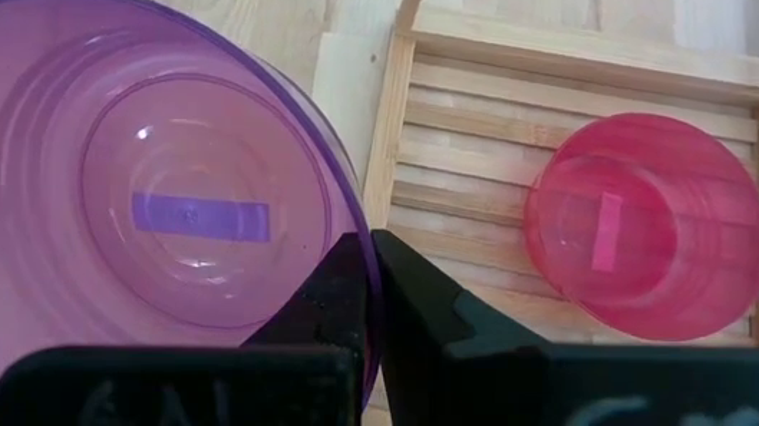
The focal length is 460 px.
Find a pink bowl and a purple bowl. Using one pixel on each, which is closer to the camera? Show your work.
Pink bowl: at (650, 228), depth ≈ 27.9 cm
Purple bowl: at (126, 220), depth ≈ 13.7 cm
Depths: 13.7 < 27.9
Answer: purple bowl
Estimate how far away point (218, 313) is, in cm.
13.7
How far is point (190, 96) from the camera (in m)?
0.12
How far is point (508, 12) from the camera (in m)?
0.32
